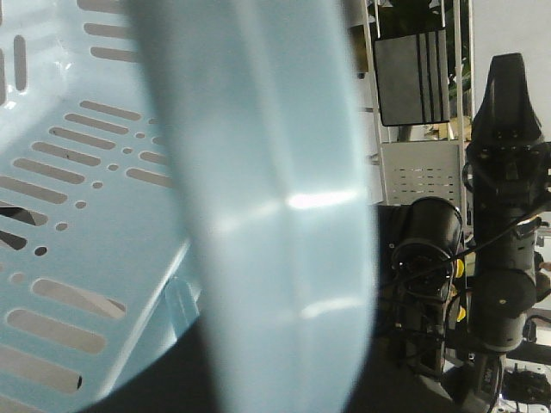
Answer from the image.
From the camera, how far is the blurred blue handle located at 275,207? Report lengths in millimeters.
73 mm.
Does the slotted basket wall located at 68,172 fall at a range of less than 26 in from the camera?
yes
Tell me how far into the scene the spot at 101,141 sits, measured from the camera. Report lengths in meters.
0.316 m, roughly.
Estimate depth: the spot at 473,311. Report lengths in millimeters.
I'd say 435 mm.
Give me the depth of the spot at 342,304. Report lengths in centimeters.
Somewhere near 16.2 cm.
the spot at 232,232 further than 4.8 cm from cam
yes
